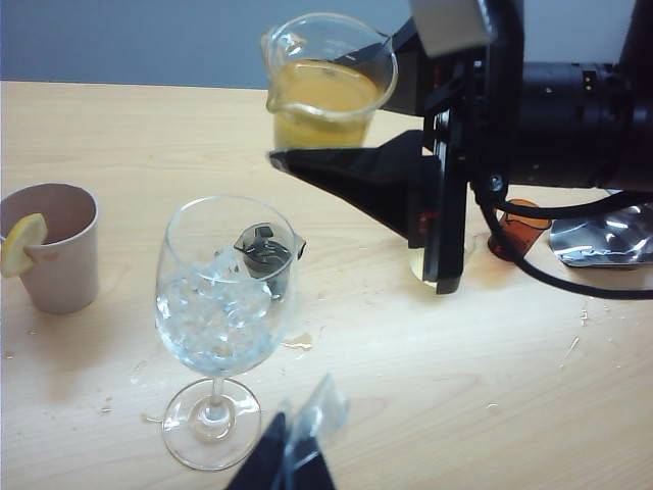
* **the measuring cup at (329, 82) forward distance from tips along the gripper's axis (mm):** 165
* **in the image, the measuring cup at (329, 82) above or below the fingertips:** above
